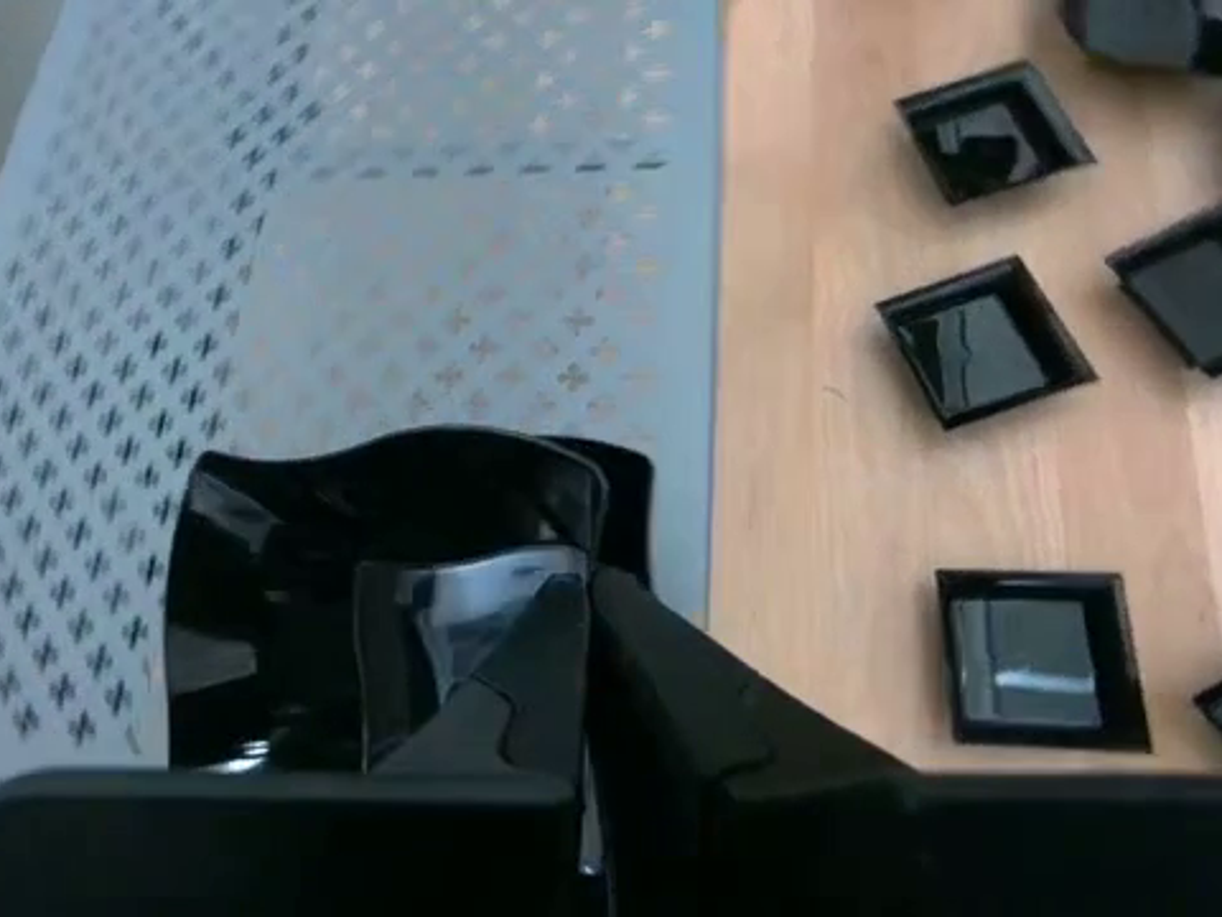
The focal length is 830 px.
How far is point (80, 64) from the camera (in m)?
0.28
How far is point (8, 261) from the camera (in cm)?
25.5
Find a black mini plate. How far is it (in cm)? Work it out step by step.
Location: (978, 329)
Endpoints: (910, 366), (1057, 317)
Apparent size = √((1057 − 910)² + (366 − 317)²) = 155 px
Actual size ≈ 6.1 cm
Distance = focal length × actual size ÷ apparent size = 830 × 6.1 ÷ 155 = 32.7 cm
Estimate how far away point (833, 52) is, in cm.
41.2
